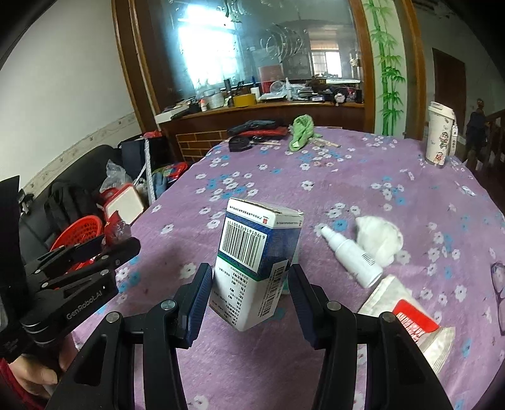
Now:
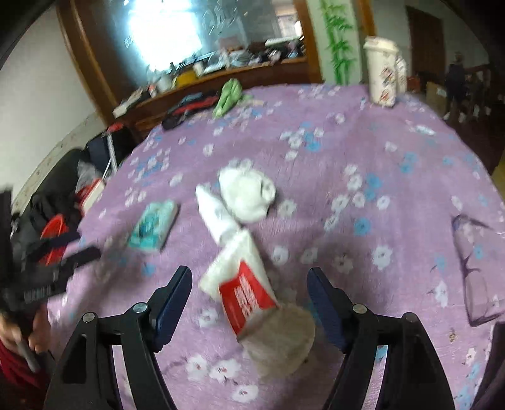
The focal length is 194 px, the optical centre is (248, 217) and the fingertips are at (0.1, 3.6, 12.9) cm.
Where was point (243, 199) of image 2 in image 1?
[385, 247]
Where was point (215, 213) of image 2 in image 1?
[364, 257]
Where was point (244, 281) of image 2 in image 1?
[403, 316]
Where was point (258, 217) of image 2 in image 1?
[389, 263]
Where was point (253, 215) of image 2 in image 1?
[387, 262]
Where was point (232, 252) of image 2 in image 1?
[382, 293]
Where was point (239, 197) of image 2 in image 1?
[382, 246]
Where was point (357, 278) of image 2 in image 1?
[450, 308]
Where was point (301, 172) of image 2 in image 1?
[400, 223]
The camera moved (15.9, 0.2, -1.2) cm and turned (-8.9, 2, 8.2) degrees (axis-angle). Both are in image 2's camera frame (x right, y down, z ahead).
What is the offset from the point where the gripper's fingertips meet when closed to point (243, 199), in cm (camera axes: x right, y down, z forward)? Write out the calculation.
Match in image 1: (385, 247)
Lens distortion: too large to triangulate
Depth ≈ 20.1 cm
Right of the camera = (x - centre x) × depth / focal length = (243 - 248) × 20.1 / 194 = -0.5 cm
Down from the camera = (y - centre y) × depth / focal length = (199 - 217) × 20.1 / 194 = -1.9 cm
From the fingertips = (right, down, depth) - fingertips = (-0.5, -1.9, 20.1) - (0.1, 3.6, 12.9) = (-0.6, -5.5, 7.2) cm
Between the fingers? no
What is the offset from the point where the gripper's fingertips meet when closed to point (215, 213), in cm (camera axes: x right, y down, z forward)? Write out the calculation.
Match in image 1: (364, 257)
Lens distortion: too large to triangulate
Depth ≈ 20.5 cm
Right of the camera = (x - centre x) × depth / focal length = (215 - 248) × 20.5 / 194 = -3.5 cm
Down from the camera = (y - centre y) × depth / focal length = (213 - 217) × 20.5 / 194 = -0.4 cm
From the fingertips = (right, down, depth) - fingertips = (-3.5, -0.4, 20.5) - (0.1, 3.6, 12.9) = (-3.6, -4.0, 7.6) cm
Between the fingers? no
